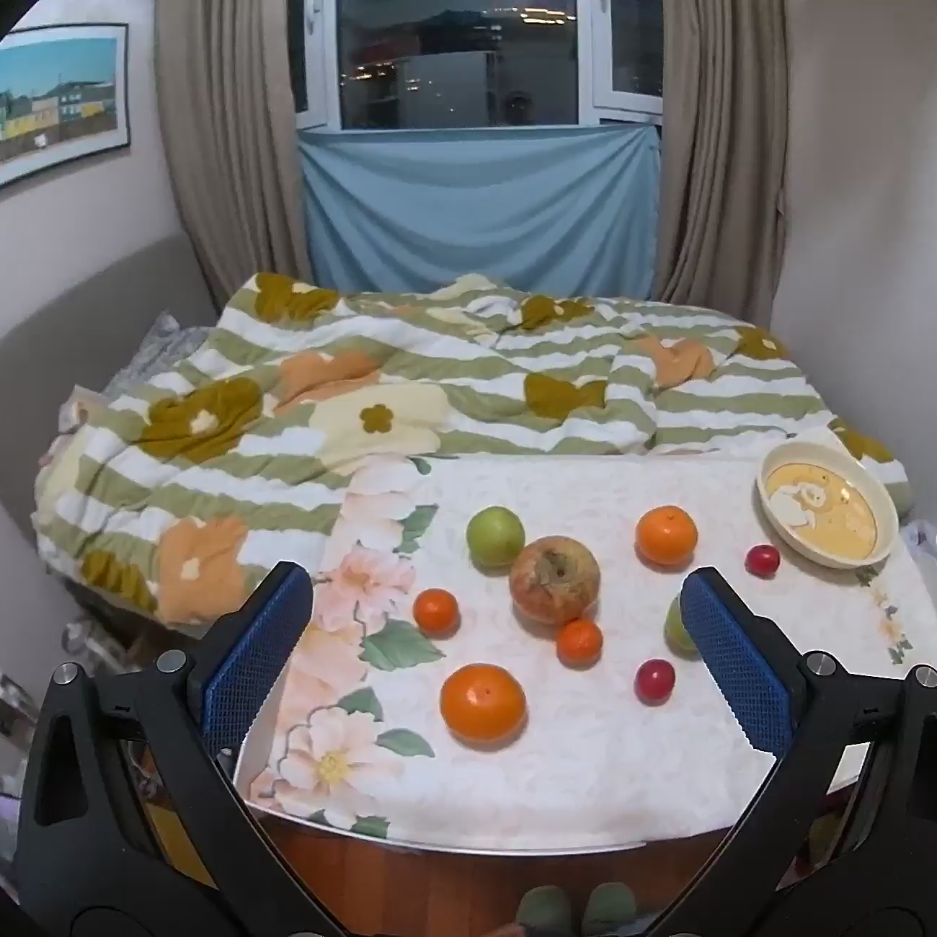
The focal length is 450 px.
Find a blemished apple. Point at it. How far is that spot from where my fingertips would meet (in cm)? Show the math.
Where the fingertips would meet: at (498, 556), depth ≈ 13.1 cm
Blemished apple: at (556, 577), depth ≈ 32.1 cm
Ahead = object depth − fingertip depth = 32.1 − 13.1 = 19.0 cm
Right of the fingertips ≈ 4.3 cm
Down from the fingertips ≈ 6.8 cm
Distance = √(ahead² + right² + down²) = √(19.0² + 4.3² + 6.8²) = 20.6 cm
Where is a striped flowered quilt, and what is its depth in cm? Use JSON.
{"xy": [215, 473], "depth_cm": 76.4}
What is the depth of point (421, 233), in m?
1.499
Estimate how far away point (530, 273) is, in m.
1.592
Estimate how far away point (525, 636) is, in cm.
33.8
